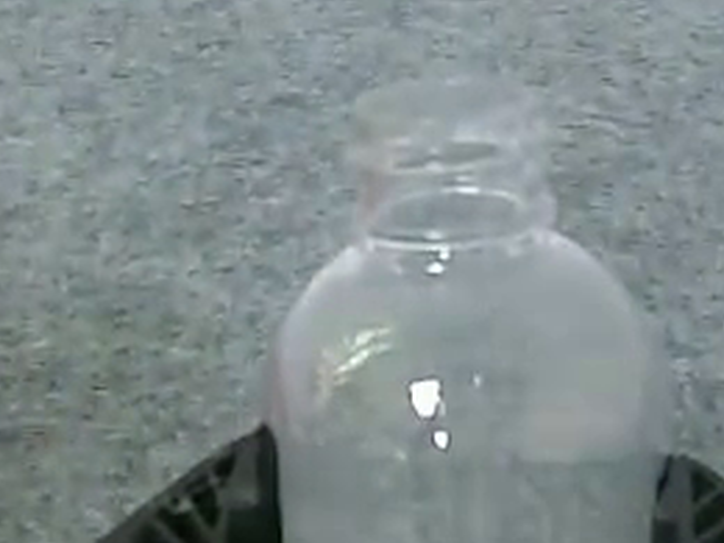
From this vantage point, how far off is the spot at (619, 190)? Round it. Answer in a sentence. -> I'd say 0.36 meters.
Tell me how far into the scene the spot at (29, 268) sits, measured from the camera. Round it. Answer in a sentence. -> I'd estimate 0.35 meters.
Guess how far the spot at (313, 522) is from the lens. Round it. Tell me briefly. -> 0.14 meters, roughly.
The spot at (190, 377) is how far from the camera? Round it. Tell me briefly. -> Roughly 0.32 meters.
what is distance between the spot at (190, 377) and the spot at (29, 268)
Round it. Tell me briefly. -> Estimated: 0.06 meters.
